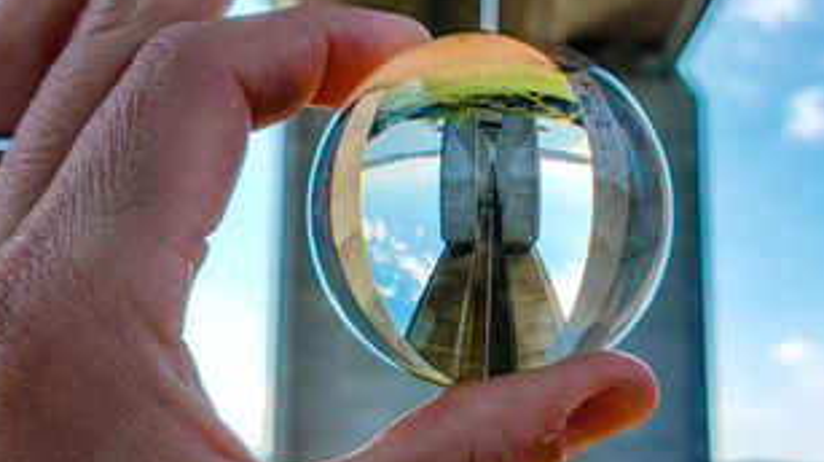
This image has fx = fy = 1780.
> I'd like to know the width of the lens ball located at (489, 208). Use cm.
Around 6.5 cm, I'd say.
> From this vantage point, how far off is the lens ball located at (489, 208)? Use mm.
Somewhere near 318 mm.
